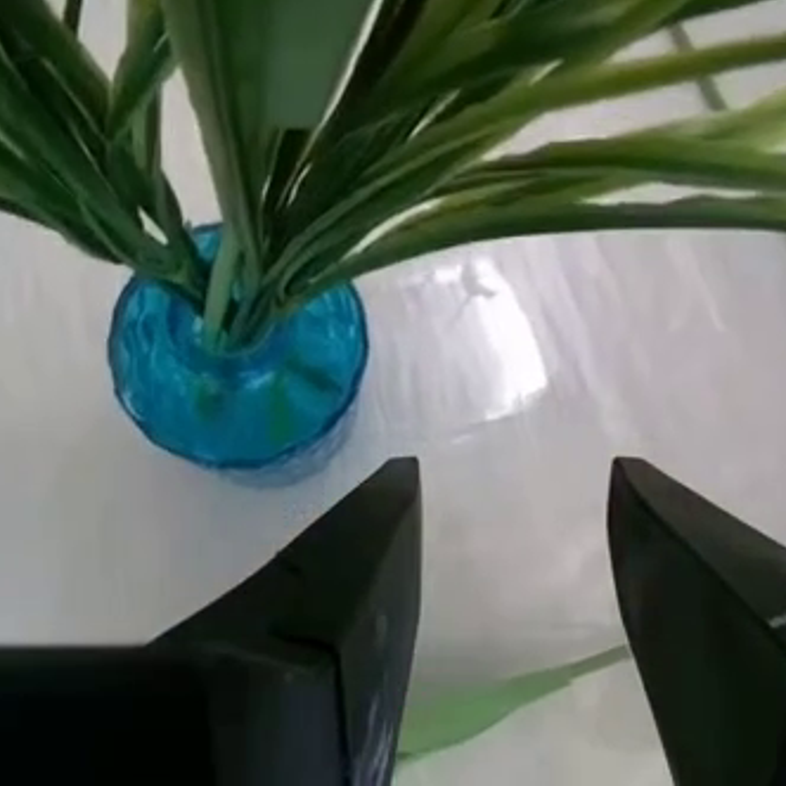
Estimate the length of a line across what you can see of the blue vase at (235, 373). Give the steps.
Physical size ≈ 5.8 cm
Edges: (113, 370), (361, 378)
Size in pixels = √((361 − 113)² + (378 − 370)²) = 248 px
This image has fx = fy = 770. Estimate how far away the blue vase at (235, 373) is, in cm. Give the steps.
Depth = focal length × physical size ÷ size in pixels = 770 × 5.8 ÷ 248 = 18.0 cm
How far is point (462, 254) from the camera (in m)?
0.286
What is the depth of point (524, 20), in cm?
8.2
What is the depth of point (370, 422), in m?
0.267
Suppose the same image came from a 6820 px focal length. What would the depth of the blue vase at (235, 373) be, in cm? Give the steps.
Depth = focal length × physical size ÷ size in pixels = 6820 × 5.8 ÷ 248 = 159.5 cm
